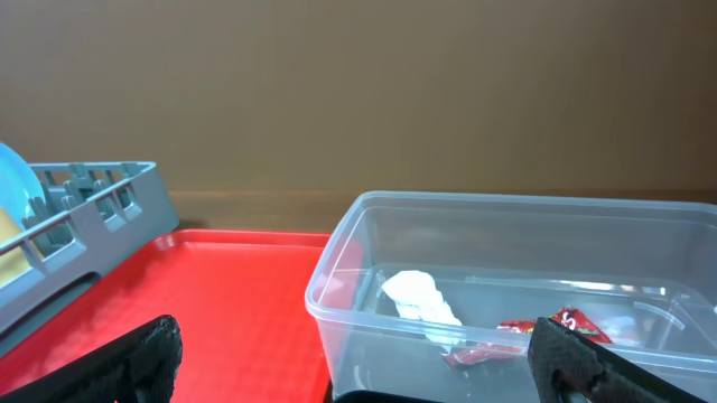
Query: How far off is the spot at pixel (252, 203) from the spot at pixel (557, 146) in inches?
Result: 19.6 inches
Query: Please give distance of the spot at pixel (631, 324) from the spot at pixel (338, 195). (in inches)
Result: 16.9 inches
Query: Which is farther out, the spot at pixel (396, 113) or the spot at pixel (113, 237)?
Result: the spot at pixel (396, 113)
Query: Next: the spot at pixel (338, 195) or the spot at pixel (235, 344), which is closer to the camera?
Result: the spot at pixel (235, 344)
Query: Which of the spot at pixel (557, 146) and the spot at pixel (631, 324) is at the greater distance from the camera?
Result: the spot at pixel (557, 146)
